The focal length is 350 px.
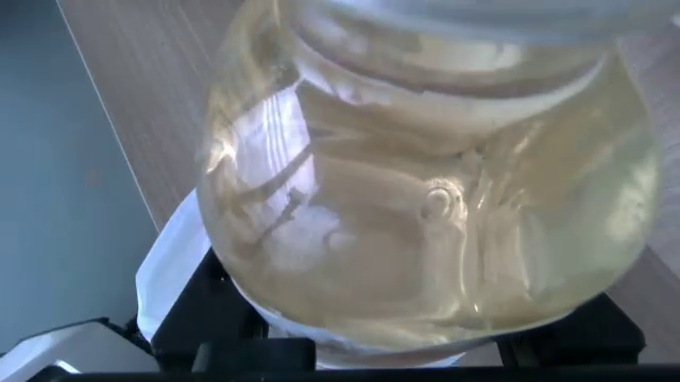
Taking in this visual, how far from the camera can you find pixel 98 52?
16.27 inches

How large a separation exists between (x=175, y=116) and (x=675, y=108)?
0.50 m

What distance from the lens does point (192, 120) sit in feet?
1.29

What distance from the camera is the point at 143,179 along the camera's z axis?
1.159 ft

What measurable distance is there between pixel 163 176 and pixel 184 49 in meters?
0.18

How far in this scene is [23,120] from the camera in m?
1.07

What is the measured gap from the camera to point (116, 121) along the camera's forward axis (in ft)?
1.24

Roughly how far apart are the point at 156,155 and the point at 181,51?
15.2 cm

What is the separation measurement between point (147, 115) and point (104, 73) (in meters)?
0.08

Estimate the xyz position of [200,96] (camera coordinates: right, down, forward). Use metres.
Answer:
(-0.163, -0.110, 0.408)

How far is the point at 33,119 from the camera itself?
3.519 feet

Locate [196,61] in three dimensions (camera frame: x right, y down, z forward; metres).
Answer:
(-0.177, -0.159, 0.430)

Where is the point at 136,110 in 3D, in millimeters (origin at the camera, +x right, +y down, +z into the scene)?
(-227, -88, 387)

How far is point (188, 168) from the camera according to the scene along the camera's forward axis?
367mm

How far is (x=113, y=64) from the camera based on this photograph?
16.11 inches

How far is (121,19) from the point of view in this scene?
440mm
